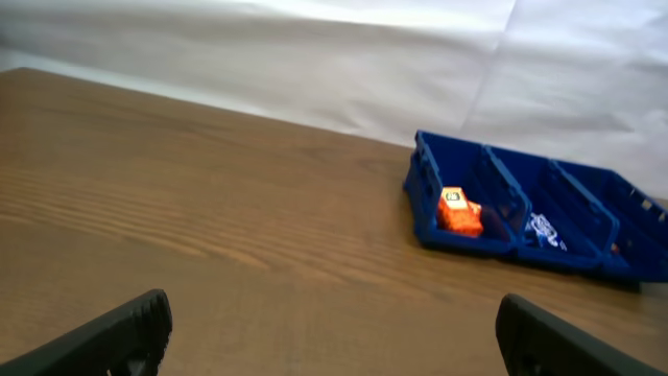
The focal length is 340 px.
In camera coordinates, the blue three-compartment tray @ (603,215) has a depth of 37 centimetres.
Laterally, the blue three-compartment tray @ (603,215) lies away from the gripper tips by 29 centimetres right.
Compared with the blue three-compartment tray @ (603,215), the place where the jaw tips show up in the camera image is lower.
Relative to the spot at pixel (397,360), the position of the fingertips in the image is higher.
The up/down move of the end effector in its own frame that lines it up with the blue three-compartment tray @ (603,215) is 12 centimetres down.
